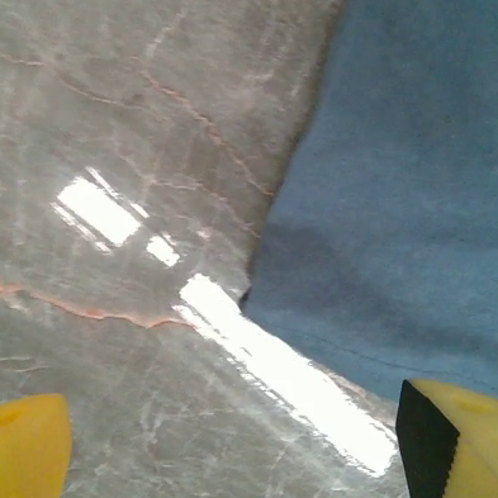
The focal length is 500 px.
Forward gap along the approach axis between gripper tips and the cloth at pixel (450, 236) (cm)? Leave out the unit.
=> 5.4
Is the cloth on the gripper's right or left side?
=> right
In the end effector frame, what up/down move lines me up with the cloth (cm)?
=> up: 0.8
